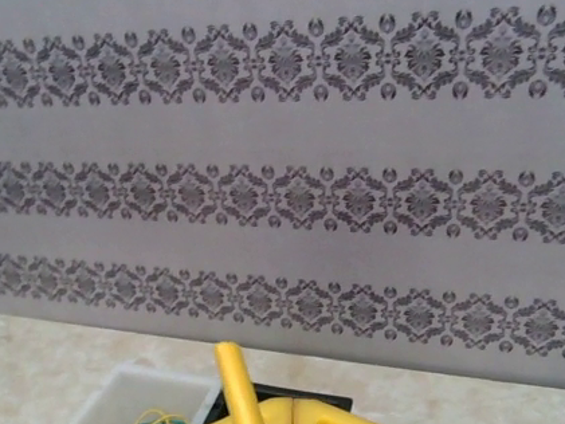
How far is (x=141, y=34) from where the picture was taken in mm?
499

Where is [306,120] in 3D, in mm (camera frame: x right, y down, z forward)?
(23, -85, 491)

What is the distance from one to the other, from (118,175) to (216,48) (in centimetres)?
19.0

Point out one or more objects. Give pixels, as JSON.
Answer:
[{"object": "single yellow cable", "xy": [243, 416]}]

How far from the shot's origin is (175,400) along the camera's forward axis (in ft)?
1.678

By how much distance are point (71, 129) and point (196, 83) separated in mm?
164

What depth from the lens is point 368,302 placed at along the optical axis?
1.850 ft

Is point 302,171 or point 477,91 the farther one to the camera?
point 302,171

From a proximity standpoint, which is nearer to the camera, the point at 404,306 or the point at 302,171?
the point at 302,171

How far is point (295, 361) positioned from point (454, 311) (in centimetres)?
19.2

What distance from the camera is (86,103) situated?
55.3cm

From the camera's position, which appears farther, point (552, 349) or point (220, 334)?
point (220, 334)

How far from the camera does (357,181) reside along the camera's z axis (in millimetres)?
504

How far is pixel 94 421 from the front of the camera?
1.589ft

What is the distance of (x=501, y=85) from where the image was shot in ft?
1.397

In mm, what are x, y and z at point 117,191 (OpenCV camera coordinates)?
(-185, -23, 595)

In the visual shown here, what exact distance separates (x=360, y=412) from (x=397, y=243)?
0.179 metres

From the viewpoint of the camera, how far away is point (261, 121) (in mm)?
504
